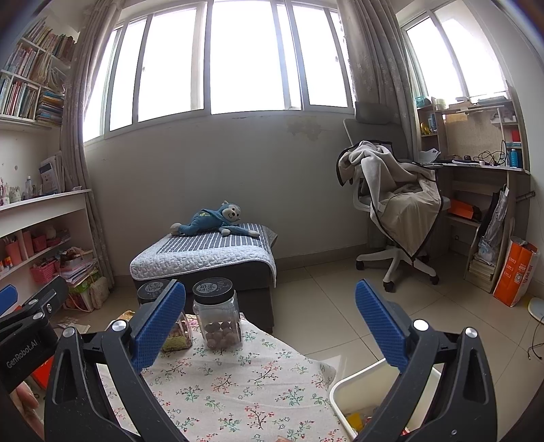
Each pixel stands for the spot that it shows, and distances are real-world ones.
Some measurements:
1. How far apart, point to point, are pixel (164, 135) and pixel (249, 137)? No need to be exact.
0.53 m
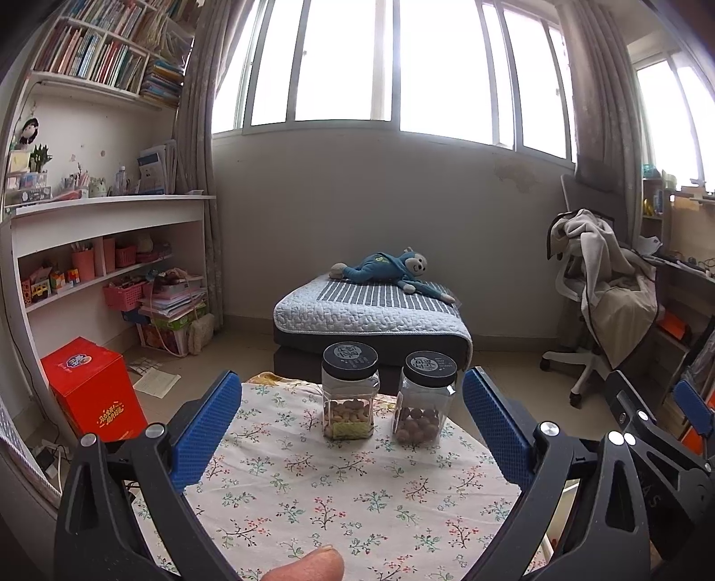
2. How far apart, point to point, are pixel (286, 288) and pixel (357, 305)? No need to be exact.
0.66 m
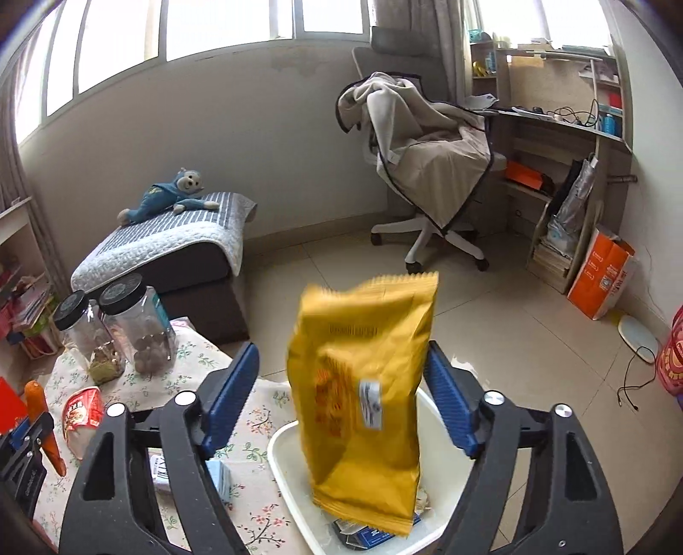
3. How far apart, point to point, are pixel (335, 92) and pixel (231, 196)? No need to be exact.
0.69 m
